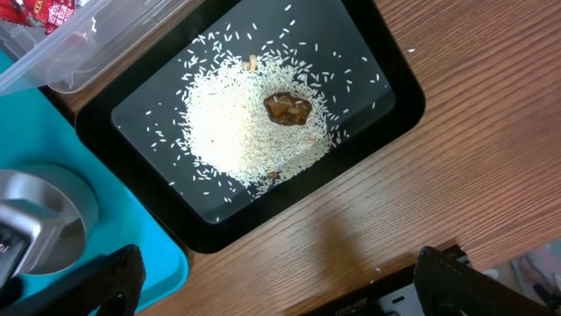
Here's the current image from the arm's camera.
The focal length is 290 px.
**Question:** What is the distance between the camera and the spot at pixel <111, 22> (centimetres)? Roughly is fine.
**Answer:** 23

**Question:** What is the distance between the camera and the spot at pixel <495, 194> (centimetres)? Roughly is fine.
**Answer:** 33

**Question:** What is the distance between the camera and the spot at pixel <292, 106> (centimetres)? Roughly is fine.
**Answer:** 27

